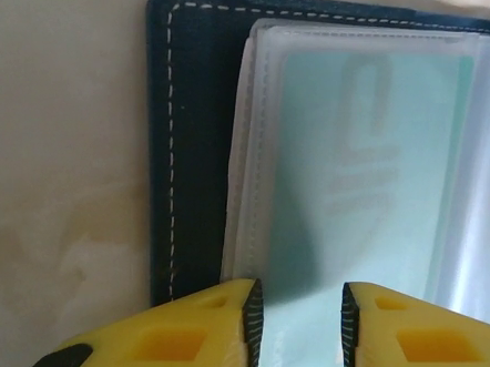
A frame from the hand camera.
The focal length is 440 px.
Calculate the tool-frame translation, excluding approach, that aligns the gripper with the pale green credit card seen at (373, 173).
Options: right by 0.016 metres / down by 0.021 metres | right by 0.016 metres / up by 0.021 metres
right by 0.016 metres / up by 0.021 metres
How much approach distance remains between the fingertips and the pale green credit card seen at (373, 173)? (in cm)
1.8 centimetres
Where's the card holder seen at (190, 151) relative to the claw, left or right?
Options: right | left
left
